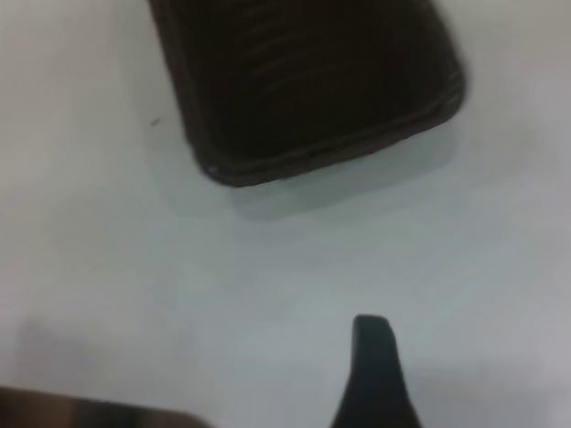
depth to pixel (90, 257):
46.7 cm
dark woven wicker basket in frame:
yes
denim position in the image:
denim not found
